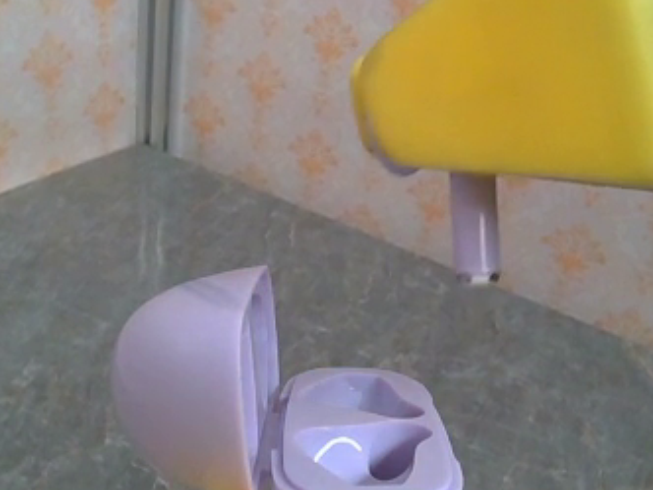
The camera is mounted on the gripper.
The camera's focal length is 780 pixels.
Question: closer to camera: the spot at pixel [417, 185] or the spot at pixel [225, 463]?
Answer: The spot at pixel [225, 463]

Question: Could you estimate how far the spot at pixel [630, 327] is from the camera? (in cm)
Answer: 70.3 cm

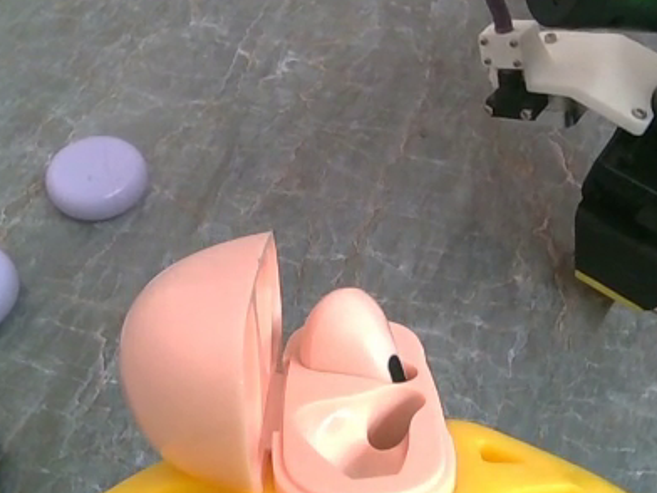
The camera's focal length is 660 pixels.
Question: closer to camera: the spot at pixel [71, 61] or the spot at pixel [329, 336]?
Answer: The spot at pixel [329, 336]

Question: Could you estimate how far the spot at pixel [585, 52] is from the camera? (in cm)
Answer: 26.5 cm

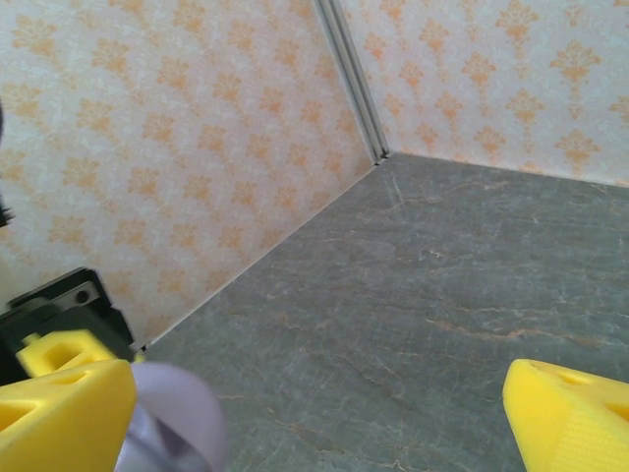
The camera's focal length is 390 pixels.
Question: closer to camera: the spot at pixel [91, 380] or the spot at pixel [167, 260]?
Answer: The spot at pixel [91, 380]

Question: Could you estimate how far the spot at pixel [220, 354] is from the camera? (in cm)
Answer: 57.1 cm

